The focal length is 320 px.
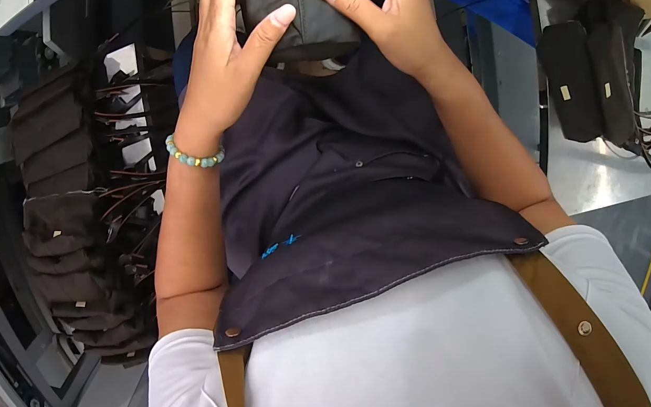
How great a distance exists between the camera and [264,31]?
7.96 inches

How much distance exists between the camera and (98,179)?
501mm

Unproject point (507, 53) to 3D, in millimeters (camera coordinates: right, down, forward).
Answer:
(738, -621, 1068)

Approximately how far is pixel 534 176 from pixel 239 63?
32.2 centimetres

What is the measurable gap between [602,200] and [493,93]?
65.1 cm

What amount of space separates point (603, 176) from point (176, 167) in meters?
0.86

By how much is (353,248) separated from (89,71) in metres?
0.59

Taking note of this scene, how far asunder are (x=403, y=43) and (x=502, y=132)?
0.15 m

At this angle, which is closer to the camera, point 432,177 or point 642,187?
point 432,177

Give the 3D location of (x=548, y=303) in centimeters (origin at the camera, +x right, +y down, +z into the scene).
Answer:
(14.8, 6.7, 17.0)

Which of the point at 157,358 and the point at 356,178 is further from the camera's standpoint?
the point at 356,178

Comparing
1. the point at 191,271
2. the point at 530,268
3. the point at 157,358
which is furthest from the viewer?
the point at 191,271

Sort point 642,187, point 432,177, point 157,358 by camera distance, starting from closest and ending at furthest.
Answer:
point 157,358
point 432,177
point 642,187

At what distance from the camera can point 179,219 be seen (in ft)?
0.93

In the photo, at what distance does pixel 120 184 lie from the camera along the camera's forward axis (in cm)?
55.5

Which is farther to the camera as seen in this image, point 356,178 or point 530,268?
point 356,178

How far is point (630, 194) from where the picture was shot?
0.61 meters

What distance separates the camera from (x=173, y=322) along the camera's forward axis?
289 mm

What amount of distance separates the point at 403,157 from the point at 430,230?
20.4cm

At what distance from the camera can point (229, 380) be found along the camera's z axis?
0.602 feet

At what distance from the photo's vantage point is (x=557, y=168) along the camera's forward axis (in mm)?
549

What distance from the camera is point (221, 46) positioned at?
8.25 inches

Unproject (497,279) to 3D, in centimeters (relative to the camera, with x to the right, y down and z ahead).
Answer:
(11.7, 5.1, 19.5)
